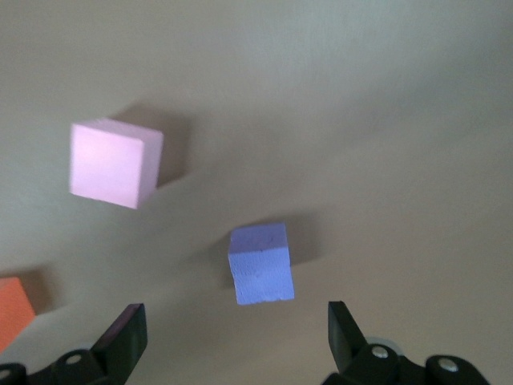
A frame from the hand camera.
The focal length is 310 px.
In a swap of the pink block at column 115, row 154 and the orange cube at column 17, row 312, is the pink block at column 115, row 154's trip across the image toward the left or right?
Options: left | right

left

If the orange cube at column 17, row 312 drifted to the left in the image, would it gain clearance from the pink block at column 115, row 154?
Options: no | yes

yes

